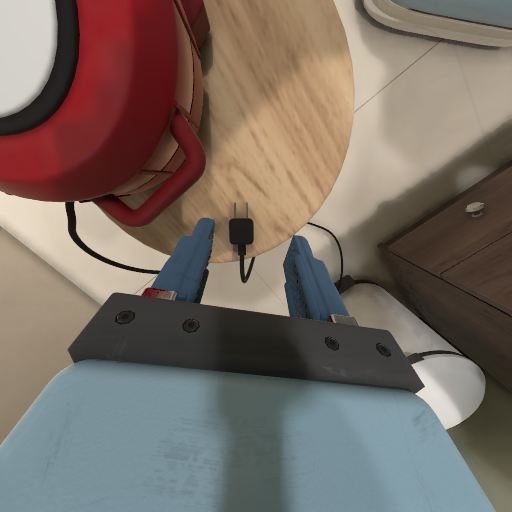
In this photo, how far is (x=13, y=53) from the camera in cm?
9.2

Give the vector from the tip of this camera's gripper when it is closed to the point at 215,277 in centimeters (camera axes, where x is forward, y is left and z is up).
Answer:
(59.9, 14.4, -8.8)

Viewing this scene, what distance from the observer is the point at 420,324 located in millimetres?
542

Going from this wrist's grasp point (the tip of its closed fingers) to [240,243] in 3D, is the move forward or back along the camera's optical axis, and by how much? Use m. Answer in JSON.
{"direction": "forward", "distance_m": 0.062}

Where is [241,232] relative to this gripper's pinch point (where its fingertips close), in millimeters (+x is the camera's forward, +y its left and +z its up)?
(59, 11, 15)

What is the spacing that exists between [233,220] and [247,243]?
2.8 centimetres

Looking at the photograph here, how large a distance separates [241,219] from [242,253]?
0.04 m

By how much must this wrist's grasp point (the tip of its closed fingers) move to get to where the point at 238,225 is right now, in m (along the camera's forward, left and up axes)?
(0.058, 0.014, 0.022)

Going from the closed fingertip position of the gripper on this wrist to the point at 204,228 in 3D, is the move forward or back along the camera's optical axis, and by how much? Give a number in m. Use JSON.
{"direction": "back", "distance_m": 0.026}

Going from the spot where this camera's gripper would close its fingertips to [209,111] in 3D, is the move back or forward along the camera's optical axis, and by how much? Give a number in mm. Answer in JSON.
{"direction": "forward", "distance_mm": 42}

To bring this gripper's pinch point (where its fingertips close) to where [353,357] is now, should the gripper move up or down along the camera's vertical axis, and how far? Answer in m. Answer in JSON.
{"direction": "down", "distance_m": 0.040}

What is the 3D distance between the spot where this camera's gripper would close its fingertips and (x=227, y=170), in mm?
103

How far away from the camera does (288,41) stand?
0.18m

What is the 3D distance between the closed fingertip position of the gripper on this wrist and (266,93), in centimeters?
14.7

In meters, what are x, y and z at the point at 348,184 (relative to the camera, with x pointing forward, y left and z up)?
(0.648, -0.291, 0.225)

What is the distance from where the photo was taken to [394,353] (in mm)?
66

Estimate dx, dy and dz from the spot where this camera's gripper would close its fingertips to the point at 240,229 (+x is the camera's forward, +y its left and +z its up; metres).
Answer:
(0.058, 0.012, 0.018)

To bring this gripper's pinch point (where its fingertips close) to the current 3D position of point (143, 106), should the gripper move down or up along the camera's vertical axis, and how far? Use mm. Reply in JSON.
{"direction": "up", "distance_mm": 72}

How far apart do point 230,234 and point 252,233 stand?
0.075 ft

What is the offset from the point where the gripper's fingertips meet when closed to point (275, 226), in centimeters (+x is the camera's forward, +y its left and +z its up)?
(8.0, -2.6, 2.4)
